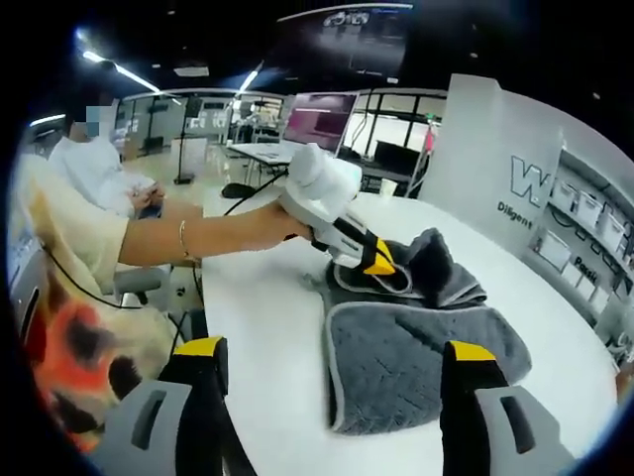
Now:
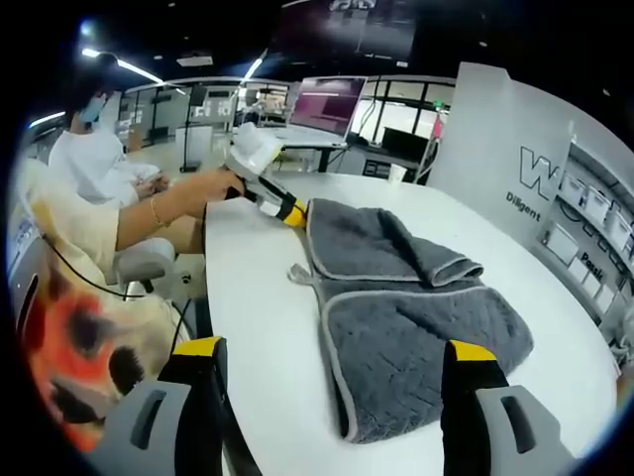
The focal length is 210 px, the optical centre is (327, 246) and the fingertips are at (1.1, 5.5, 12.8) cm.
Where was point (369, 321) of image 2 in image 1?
[368, 328]
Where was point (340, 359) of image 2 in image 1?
[337, 359]
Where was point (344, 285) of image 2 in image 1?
[350, 294]
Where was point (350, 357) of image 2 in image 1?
[346, 357]
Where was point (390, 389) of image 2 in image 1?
[380, 388]
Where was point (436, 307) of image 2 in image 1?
[434, 322]
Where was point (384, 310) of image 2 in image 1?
[384, 321]
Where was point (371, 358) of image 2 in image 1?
[366, 360]
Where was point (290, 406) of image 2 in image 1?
[287, 400]
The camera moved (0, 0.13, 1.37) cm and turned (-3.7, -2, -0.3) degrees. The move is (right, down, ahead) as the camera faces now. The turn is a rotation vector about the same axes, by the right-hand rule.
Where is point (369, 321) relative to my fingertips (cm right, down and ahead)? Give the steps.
In image 1: (368, 328)
Lens distortion: small
With the camera's turn undone = (368, 328) rotated by (3.7, 2, 0.3) degrees = (374, 313)
Shift in y = 313 − 321 = -8 px, too small to triangulate
Depth by eye ≈ 21.3 cm
Right of the camera ≈ 4.5 cm
Down from the camera ≈ 8.1 cm
Offset = (right, down, depth) − fingertips = (4.5, 8.1, 21.3) − (1.1, 5.5, 12.8) = (3.4, 2.6, 8.5) cm
Between the fingers? no
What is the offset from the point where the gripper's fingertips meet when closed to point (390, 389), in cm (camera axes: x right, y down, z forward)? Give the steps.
In image 1: (380, 388)
Lens distortion: too large to triangulate
Depth by eye ≈ 14.5 cm
Right of the camera ≈ 5.5 cm
Down from the camera ≈ 12.3 cm
Offset = (right, down, depth) − fingertips = (5.5, 12.3, 14.5) − (1.1, 5.5, 12.8) = (4.4, 6.8, 1.7) cm
Between the fingers? no
